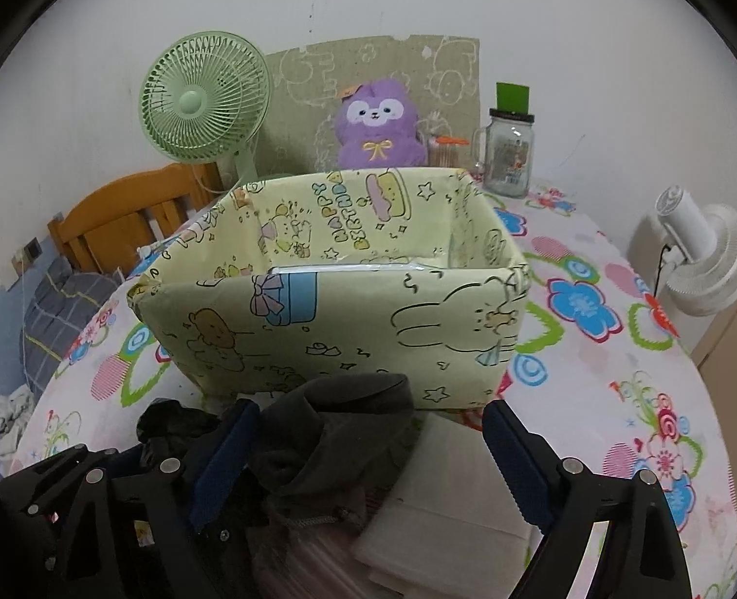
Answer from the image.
Going by depth from the camera, is the spot at pixel (531, 478) the nearer one relative to the spot at pixel (420, 531)?

yes

Quick sanity check: the spot at pixel (481, 303) more than 20 centimeters out from the camera?

no

Looking at this photo, what's the depth of the spot at pixel (536, 299)? Give it in cm. Roughly is fine. Reply in plain English.

23 centimeters or so.

How far is the spot at pixel (304, 574) from where the picture was taken? Give it in cm. Roughly is fine. Reply in plain English.

It's about 9 centimeters away.

Find the real distance, not the image one, between the spot at pixel (531, 478) and the spot at pixel (304, 574). Give it in cm. Roughly is fine. Reply in plain English.

roughly 10 centimeters

How far is it from the spot at pixel (536, 299) over to the spot at pixel (481, 303)? Give it in cm. Roughly is fine. Reply in plain English.

16 centimeters or so.

depth check: the spot at pixel (435, 443) beyond the spot at pixel (444, 205)?

no

How much distance lies between the spot at pixel (435, 443) and the spot at pixel (420, 531), point to point? Give it in cm. Roughly is fine. Reply in plain English.

approx 5 centimeters

